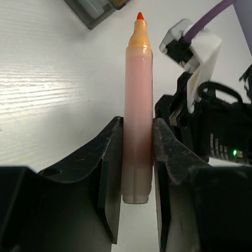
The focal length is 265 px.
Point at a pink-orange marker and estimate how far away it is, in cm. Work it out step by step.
Position in the image: (137, 90)
Opposite edges: (124, 107), (153, 108)
Size in the image = sqrt((153 - 124)^2 + (108 - 107)^2) = 29 px
True size: about 1.4 cm
Distance = focal length * true size / size in the image = 265 * 1.4 / 29 = 12.8 cm
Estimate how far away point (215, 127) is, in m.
0.243
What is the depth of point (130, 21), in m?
0.425
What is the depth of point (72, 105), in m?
0.305
